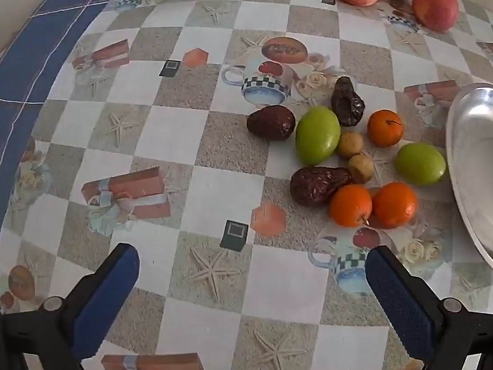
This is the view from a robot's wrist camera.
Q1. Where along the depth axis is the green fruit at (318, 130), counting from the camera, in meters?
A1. 0.231 meters

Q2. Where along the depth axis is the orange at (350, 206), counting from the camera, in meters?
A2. 0.207 meters

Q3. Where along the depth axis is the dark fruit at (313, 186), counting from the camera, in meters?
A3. 0.215 meters

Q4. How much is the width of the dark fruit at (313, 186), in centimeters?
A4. 3.2 centimeters

